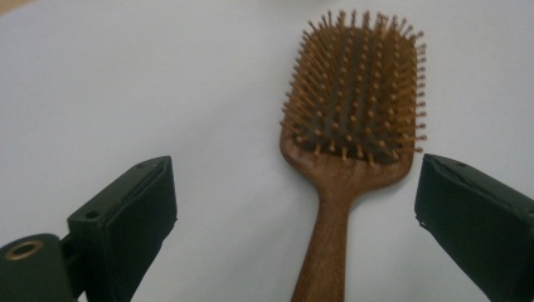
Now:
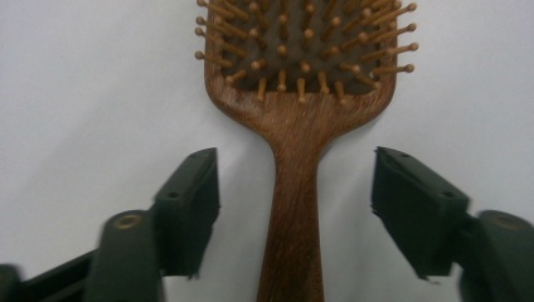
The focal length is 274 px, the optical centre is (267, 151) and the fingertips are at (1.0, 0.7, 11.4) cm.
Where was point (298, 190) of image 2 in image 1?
[334, 222]
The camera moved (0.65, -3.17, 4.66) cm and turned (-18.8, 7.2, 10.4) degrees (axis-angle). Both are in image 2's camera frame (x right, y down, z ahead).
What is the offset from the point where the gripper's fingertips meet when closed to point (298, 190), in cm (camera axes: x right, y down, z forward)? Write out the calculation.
Match in image 1: (334, 222)
Lens distortion: small
With the camera's turn undone = (334, 222) rotated by (18.8, -7.2, -10.4) degrees = (300, 121)
Disparity in y = 121 - 190 = -69 px
Pixels from centre = 121 - 151 = -30 px
Depth = (focal length · move down - pixels from centre · move ahead) / disparity = (274 · (-3.17) - (-30) · 4.66) / (-69) = (-868.58 - (-139.8)) / (-69) = -728.78 / (-69) = 10.6 cm
Right of the camera = (x - centre x) · depth / focal length = (298 - 267) · 10.6 / 274 = 1.2 cm
Down from the camera = (y - centre y) · depth / focal length = (190 - 151) · 10.6 / 274 = 1.5 cm
From the fingertips = (right, down, depth) - fingertips = (1.2, 1.5, 10.6) - (1.0, 0.7, 11.4) = (0.2, 0.8, -0.8) cm
Would the fingertips close on that exact spot? yes
